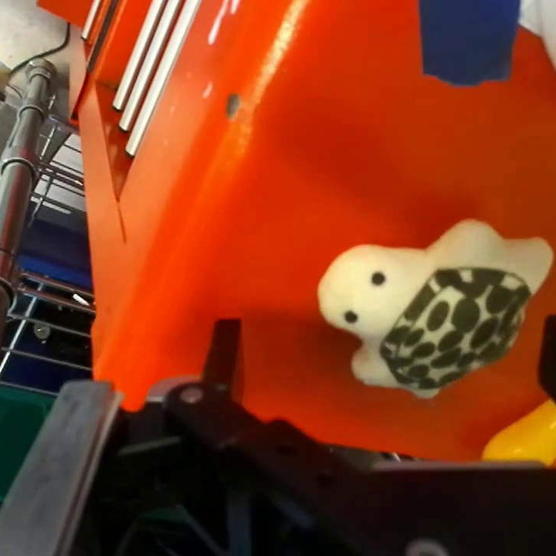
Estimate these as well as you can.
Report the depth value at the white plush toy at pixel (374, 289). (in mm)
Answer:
approximately 171 mm
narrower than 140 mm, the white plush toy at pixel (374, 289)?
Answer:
yes
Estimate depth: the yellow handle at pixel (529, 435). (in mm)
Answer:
approximately 233 mm
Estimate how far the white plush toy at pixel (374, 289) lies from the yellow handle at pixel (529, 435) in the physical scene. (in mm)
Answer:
approximately 113 mm
